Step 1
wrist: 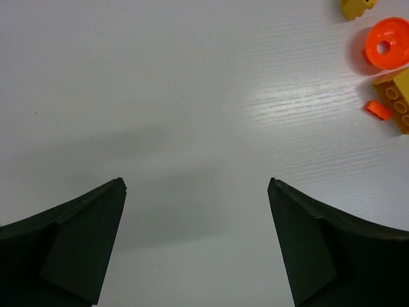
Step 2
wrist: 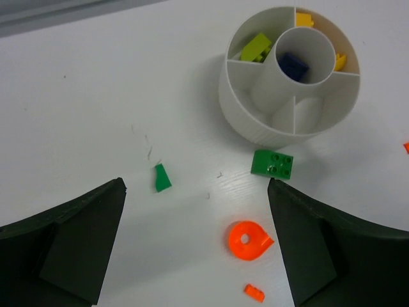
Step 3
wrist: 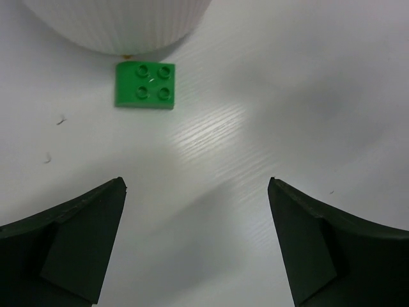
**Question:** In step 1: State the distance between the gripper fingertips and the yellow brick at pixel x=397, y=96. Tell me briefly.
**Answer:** approx 0.217 m

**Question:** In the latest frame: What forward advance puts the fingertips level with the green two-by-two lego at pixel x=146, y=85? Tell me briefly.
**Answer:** About 0.080 m along the axis.

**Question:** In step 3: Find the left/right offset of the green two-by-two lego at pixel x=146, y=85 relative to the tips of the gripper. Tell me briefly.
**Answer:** Estimate: 0.039 m to the left.

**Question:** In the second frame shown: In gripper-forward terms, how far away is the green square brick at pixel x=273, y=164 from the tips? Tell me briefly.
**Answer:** Something like 0.115 m.

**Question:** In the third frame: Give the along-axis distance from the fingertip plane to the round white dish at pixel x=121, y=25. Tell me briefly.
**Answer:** Roughly 0.063 m ahead of the tips.

